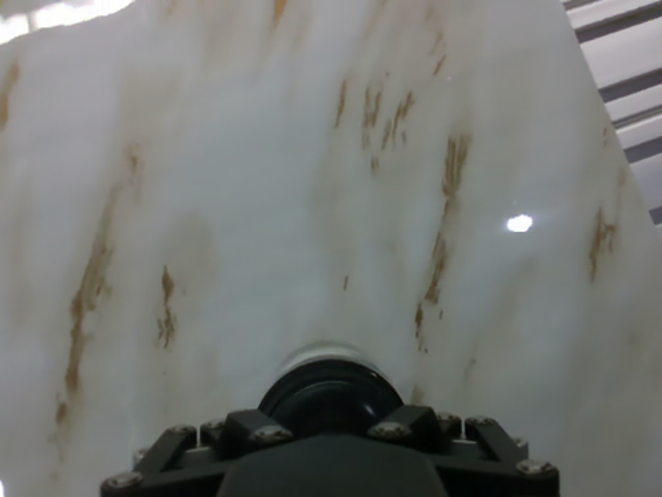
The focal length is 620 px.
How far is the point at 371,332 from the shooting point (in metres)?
0.360

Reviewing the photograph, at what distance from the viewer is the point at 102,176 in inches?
14.25

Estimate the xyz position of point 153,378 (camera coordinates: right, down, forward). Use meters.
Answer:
(-0.100, 0.073, 0.354)

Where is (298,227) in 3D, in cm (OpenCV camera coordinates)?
(-1.9, -1.2, 36.3)

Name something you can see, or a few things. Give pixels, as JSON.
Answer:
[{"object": "black lid", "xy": [330, 394]}]

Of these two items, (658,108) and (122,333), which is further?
(658,108)

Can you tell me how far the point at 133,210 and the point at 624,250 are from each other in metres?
0.289

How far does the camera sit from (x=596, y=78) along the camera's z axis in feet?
1.242

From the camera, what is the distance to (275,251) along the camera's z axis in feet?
1.187

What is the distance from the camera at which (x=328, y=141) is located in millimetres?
368

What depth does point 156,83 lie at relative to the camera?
36.7 centimetres

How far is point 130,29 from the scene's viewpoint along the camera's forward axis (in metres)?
0.369

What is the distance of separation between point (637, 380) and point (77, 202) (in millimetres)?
340

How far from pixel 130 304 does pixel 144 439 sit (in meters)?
0.075

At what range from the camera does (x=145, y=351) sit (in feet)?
1.165

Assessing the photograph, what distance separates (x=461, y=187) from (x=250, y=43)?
0.152 m

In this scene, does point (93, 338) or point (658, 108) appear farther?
point (658, 108)
